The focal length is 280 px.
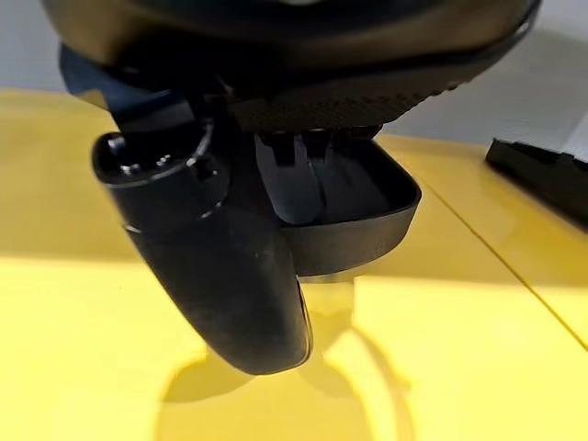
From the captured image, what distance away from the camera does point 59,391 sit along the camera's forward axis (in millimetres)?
109

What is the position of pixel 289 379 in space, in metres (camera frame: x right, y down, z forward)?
(-0.001, 0.068, 0.125)

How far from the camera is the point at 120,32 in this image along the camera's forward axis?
44 mm

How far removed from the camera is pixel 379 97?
5.6cm

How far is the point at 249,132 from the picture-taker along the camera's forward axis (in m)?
0.07

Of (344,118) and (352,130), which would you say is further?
(352,130)

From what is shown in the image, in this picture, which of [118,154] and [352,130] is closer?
[118,154]

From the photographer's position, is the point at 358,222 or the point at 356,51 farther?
the point at 358,222

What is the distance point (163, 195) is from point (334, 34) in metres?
0.04

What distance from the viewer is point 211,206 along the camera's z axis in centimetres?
6.0

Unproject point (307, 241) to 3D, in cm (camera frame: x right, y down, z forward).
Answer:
(0.4, 0.4, 8.6)

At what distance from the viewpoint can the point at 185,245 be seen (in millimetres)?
62

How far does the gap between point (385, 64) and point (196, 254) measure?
0.05 m

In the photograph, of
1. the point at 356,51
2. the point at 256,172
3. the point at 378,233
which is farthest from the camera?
the point at 378,233

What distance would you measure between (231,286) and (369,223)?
5.0 cm

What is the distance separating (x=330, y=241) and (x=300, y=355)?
3.9 cm

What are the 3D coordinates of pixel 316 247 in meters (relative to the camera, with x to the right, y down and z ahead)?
(0.008, 0.006, 0.089)

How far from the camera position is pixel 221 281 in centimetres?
6.8

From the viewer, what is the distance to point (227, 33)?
4.6 centimetres

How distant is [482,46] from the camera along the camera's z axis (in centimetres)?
4.5

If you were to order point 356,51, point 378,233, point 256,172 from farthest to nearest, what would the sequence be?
point 378,233 → point 256,172 → point 356,51

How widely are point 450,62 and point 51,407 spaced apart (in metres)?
0.17

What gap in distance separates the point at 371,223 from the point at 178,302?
0.207 ft
